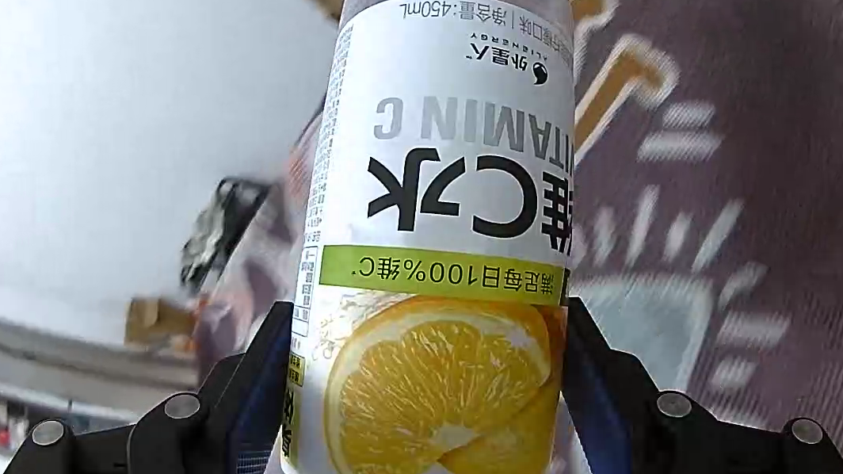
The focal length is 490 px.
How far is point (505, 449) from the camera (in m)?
0.081
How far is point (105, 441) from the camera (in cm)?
6.3
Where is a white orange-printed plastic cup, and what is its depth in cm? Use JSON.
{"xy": [439, 242], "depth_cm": 8.7}
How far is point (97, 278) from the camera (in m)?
2.137
